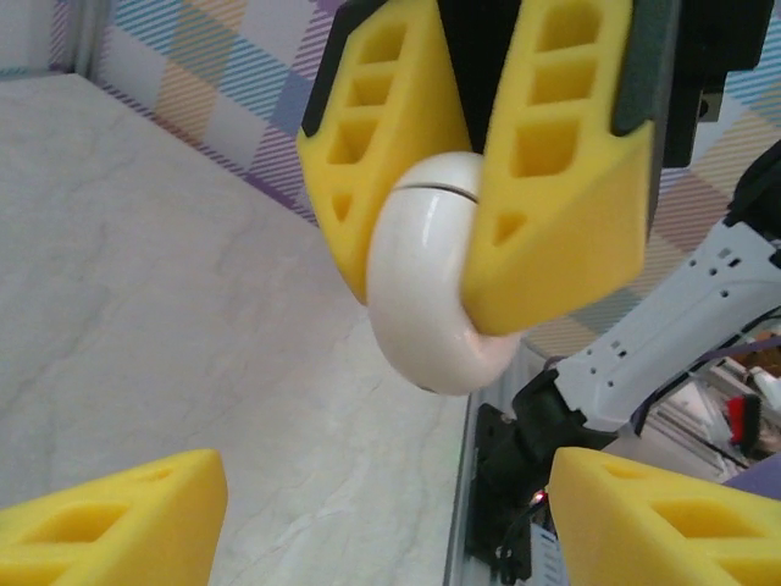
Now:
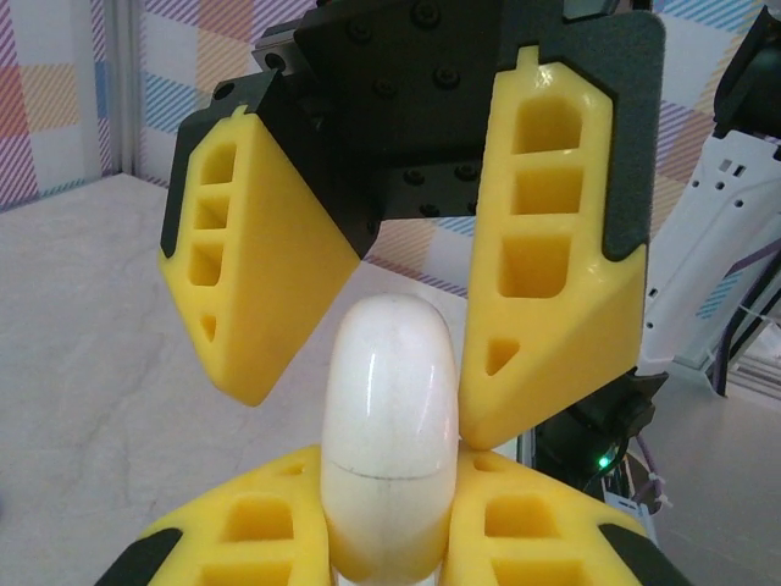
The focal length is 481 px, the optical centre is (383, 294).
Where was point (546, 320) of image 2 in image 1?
moved
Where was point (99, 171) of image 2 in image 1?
[46, 64]
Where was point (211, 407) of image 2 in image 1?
[156, 385]
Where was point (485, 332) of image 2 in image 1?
moved
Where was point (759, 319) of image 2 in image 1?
[687, 374]
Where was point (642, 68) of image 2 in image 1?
moved
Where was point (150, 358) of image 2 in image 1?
[90, 315]
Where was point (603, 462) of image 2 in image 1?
[537, 496]
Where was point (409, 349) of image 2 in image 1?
moved
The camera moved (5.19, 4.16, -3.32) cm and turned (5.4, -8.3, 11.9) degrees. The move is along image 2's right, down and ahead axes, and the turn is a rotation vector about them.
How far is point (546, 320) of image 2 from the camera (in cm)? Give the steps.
In image 1: it moved, so can't triangulate
Estimated depth ≈ 7.1 cm
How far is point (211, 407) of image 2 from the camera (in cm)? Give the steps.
In image 1: (156, 385)
Lens distortion: small
Corrected for the turn = (156, 385) rotated by (-5.4, 8.3, -11.9) degrees = (258, 464)
Shift in y = 464 - 407 = 57 px
Pixels from centre = 464 - 294 = 170 px
Depth = (focal length * move down - pixels from centre * move ahead) / shift = (481 * 4.16 - 170 * (-3.32)) / 57 = (2000.96 - (-564.4)) / 57 = 2565.36 / 57 = 45.0 cm
